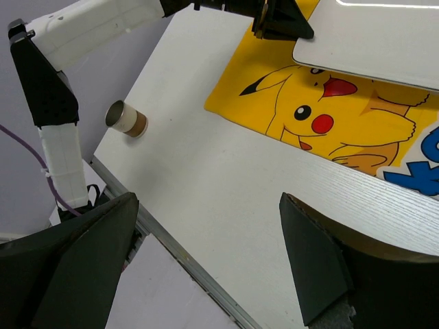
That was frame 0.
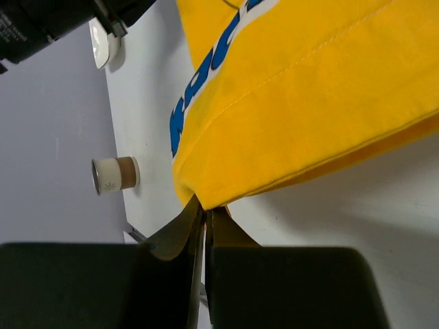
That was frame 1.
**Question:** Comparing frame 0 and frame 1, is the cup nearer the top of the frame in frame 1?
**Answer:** no

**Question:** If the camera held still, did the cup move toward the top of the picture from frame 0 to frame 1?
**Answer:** no

